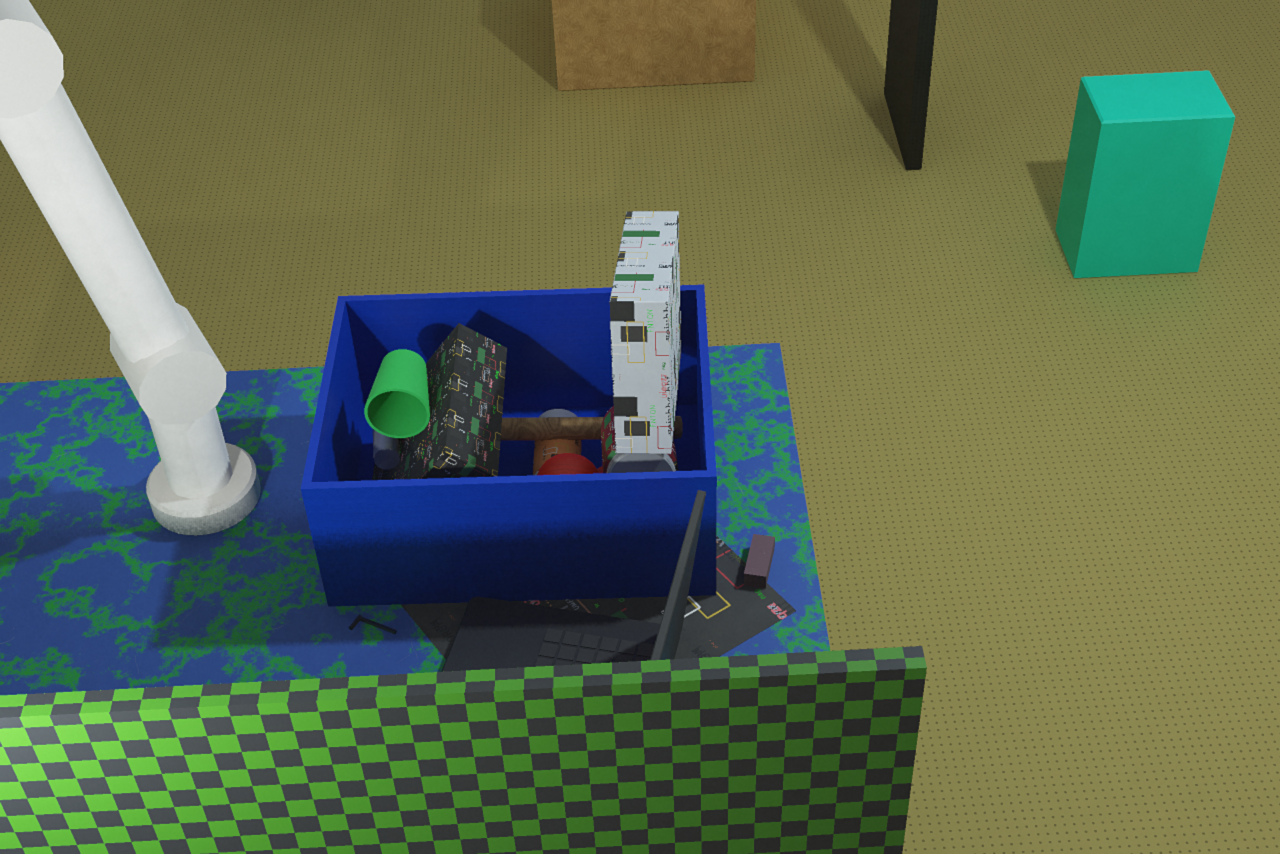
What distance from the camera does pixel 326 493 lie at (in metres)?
1.627

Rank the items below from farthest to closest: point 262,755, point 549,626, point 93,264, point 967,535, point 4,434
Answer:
point 967,535
point 4,434
point 549,626
point 93,264
point 262,755

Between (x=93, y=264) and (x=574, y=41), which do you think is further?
(x=574, y=41)

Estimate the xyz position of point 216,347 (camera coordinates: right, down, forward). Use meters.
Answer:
(-0.774, -0.145, 3.084)

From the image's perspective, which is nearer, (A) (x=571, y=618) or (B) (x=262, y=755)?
(B) (x=262, y=755)

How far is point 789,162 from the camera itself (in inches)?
136.61

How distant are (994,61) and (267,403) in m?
2.282

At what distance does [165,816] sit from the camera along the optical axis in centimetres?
127.1

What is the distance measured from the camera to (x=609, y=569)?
5.594ft

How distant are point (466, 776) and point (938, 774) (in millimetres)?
1240

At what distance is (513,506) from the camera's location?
1643 mm

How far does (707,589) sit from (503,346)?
34.6 centimetres

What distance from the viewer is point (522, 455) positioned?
74.48 inches

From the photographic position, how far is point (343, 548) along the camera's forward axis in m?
1.680

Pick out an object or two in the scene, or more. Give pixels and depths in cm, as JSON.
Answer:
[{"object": "cup", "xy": [399, 396], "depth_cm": 178.1}, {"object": "hex key", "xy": [371, 623], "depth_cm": 171.5}]

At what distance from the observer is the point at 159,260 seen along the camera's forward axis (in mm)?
3286

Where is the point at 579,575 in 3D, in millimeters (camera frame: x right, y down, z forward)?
(-61, 150, 1711)

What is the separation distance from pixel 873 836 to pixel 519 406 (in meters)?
0.775
